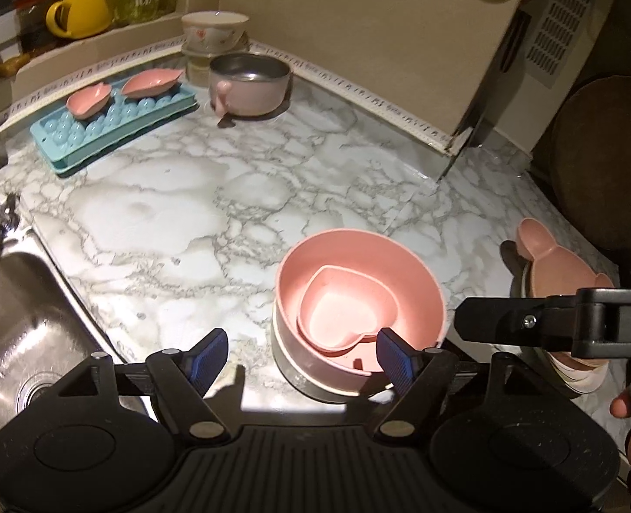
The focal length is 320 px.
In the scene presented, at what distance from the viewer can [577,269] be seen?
0.347 m

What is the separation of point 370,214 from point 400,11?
284 mm

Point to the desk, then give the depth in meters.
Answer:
[167, 210], 0.314 meters

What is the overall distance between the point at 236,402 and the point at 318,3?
20.41 inches

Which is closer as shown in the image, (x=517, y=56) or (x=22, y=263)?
(x=22, y=263)

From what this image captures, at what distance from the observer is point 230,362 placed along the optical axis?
243mm

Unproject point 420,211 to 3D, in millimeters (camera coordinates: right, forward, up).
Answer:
(136, 407, 58)

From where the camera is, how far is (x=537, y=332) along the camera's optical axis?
0.096 m

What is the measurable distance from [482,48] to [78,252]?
513mm

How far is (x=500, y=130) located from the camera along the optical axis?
55.3 cm

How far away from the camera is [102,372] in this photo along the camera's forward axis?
0.240ft

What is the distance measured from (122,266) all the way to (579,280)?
0.557 metres

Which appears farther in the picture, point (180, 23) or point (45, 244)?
point (180, 23)

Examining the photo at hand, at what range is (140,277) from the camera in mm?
264

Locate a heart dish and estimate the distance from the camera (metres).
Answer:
(345, 310), 0.244 metres

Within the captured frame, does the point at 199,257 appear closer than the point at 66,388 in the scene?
No

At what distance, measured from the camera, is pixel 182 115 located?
1.384 ft

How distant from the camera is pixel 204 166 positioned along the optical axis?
0.365 m

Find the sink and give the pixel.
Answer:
[11, 315]

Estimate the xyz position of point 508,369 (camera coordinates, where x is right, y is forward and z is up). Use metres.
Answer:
(0.058, 0.080, -0.033)
